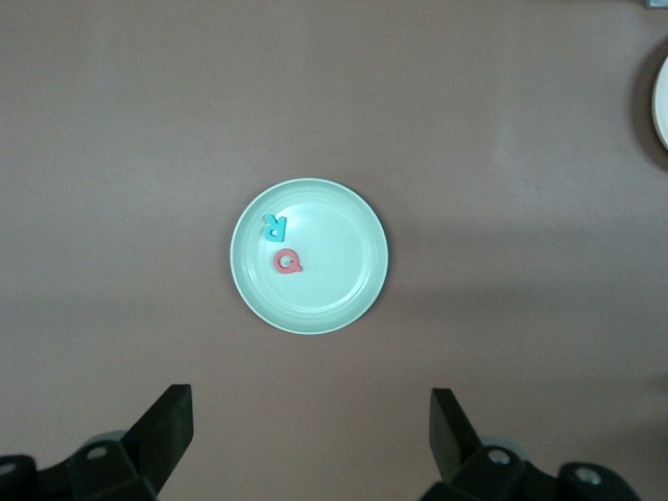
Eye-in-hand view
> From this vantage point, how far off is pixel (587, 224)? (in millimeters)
542 millimeters
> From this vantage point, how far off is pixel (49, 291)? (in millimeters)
537 millimeters
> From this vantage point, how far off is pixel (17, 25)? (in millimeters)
503 millimeters
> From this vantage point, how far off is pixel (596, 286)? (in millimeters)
551 millimeters
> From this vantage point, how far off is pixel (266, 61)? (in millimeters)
512 millimeters
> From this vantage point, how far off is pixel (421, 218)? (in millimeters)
536 millimeters
